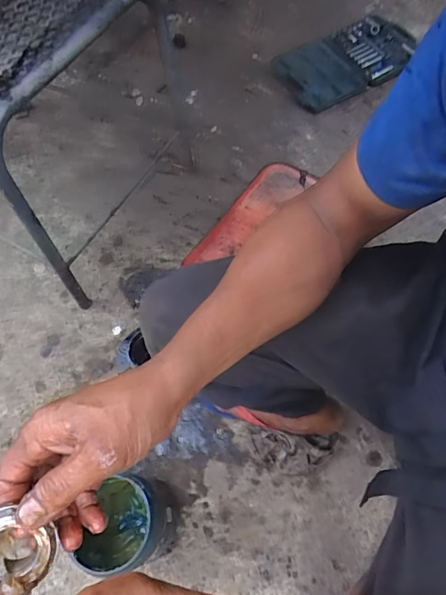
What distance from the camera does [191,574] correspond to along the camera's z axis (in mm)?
710

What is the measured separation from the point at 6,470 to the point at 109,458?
3.15 inches

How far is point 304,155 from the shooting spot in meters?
1.09

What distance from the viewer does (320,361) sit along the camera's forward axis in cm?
45.7

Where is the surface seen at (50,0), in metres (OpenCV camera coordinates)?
(-0.287, -0.492, 0.719)

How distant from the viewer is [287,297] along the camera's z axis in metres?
0.38

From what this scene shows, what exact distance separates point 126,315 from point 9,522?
693 millimetres

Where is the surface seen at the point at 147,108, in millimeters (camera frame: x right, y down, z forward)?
(-216, -542, 1241)

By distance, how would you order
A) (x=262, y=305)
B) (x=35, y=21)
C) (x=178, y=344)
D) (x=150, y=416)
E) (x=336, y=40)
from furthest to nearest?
(x=336, y=40) > (x=35, y=21) > (x=262, y=305) > (x=178, y=344) > (x=150, y=416)

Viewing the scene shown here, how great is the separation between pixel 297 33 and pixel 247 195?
26.93 inches

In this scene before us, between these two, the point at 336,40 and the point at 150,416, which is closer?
the point at 150,416

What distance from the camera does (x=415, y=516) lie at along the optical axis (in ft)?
1.38

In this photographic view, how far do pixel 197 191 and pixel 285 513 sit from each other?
0.75 metres

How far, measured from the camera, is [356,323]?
44.1 centimetres

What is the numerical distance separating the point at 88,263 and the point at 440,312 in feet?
2.60

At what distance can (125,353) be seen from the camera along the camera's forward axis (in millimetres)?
842

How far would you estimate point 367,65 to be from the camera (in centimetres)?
117.9

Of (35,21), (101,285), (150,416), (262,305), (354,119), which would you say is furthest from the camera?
(354,119)

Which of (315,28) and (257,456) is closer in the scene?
(257,456)

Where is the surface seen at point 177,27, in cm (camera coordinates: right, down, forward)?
(-14.9, -88.8, 142.2)

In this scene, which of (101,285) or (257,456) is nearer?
(257,456)

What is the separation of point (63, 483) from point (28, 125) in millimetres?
1198

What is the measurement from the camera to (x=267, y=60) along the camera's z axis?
1.27m
